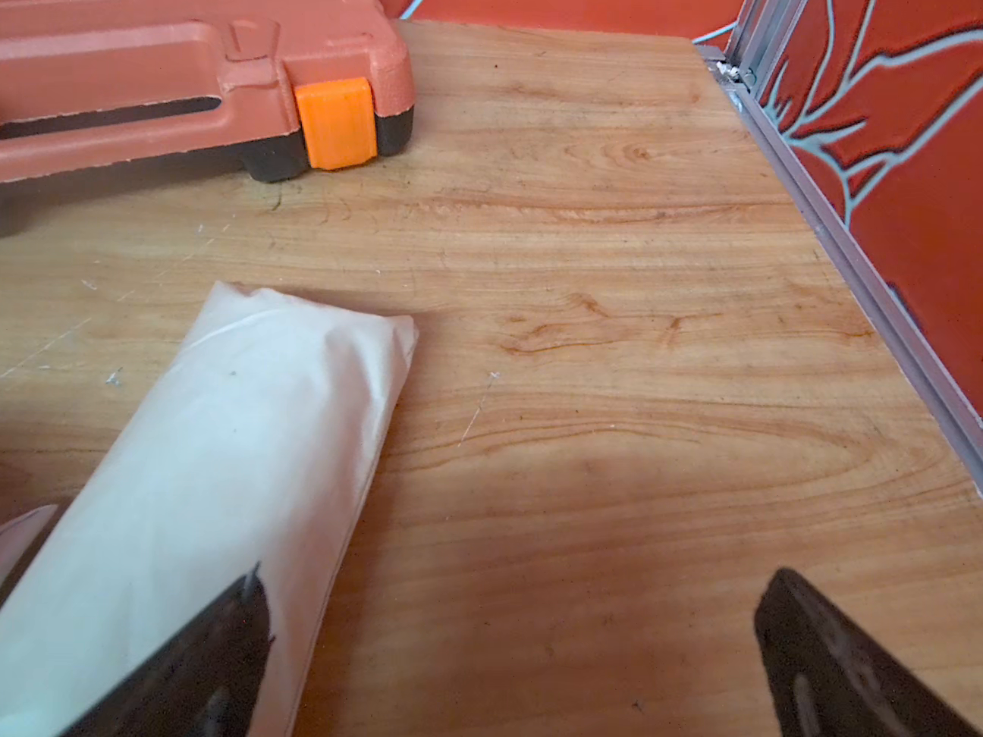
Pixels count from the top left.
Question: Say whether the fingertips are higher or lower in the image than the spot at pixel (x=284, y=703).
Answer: higher

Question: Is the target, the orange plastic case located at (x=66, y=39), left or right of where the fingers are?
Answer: left

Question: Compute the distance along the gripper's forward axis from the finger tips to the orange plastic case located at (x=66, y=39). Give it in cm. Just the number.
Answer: 17.8

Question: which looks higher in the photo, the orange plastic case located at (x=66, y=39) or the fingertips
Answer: the orange plastic case located at (x=66, y=39)

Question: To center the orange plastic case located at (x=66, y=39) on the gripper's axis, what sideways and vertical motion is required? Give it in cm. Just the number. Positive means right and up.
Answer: [-19.5, 8.7]

